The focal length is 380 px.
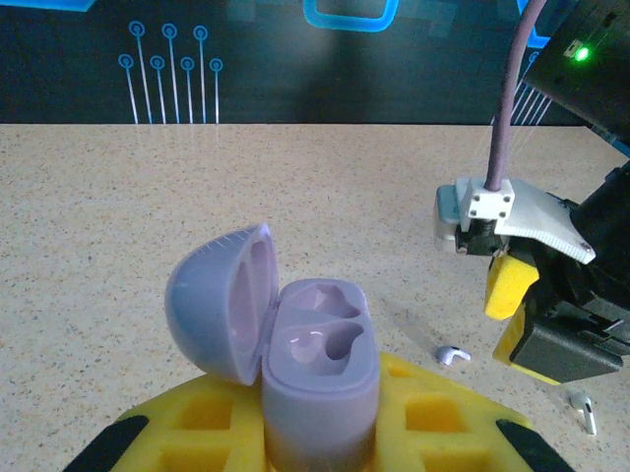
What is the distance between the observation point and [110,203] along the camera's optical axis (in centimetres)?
42.0

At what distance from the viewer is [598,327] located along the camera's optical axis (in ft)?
0.67

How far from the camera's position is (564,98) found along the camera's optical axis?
0.622ft

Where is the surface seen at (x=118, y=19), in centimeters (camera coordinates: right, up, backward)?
(-23.1, 25.5, -44.7)

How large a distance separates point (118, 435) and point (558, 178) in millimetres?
710

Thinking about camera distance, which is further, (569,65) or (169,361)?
(169,361)

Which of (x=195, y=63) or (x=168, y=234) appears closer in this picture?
(x=168, y=234)

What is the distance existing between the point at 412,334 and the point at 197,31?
441mm

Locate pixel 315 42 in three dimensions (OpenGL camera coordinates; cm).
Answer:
(0.1, 26.7, -52.7)

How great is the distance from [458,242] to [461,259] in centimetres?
25.7

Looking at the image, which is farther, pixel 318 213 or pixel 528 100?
pixel 528 100

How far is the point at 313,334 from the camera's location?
75mm

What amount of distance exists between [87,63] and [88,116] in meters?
0.07

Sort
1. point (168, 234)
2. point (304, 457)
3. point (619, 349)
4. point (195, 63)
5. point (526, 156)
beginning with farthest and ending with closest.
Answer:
1. point (526, 156)
2. point (195, 63)
3. point (168, 234)
4. point (619, 349)
5. point (304, 457)

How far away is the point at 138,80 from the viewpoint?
19.65 inches

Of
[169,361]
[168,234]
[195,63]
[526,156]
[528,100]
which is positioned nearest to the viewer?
[169,361]

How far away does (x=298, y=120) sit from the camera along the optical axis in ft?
1.98

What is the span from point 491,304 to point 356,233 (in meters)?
0.19

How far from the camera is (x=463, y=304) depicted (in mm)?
398

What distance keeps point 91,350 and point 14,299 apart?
0.292ft

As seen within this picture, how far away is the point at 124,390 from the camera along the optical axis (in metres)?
0.29

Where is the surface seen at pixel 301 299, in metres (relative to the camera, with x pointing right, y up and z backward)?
(-0.003, -0.015, -0.088)

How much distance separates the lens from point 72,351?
0.30 m
